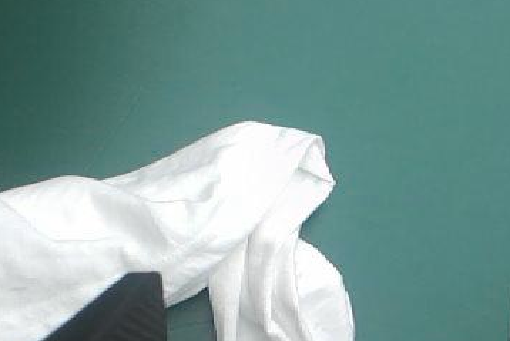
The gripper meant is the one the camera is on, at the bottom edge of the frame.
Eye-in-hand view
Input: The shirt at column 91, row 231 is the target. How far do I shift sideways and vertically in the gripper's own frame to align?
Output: left by 11.7 centimetres and down by 8.7 centimetres
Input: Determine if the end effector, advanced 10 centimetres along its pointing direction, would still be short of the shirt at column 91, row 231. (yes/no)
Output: yes
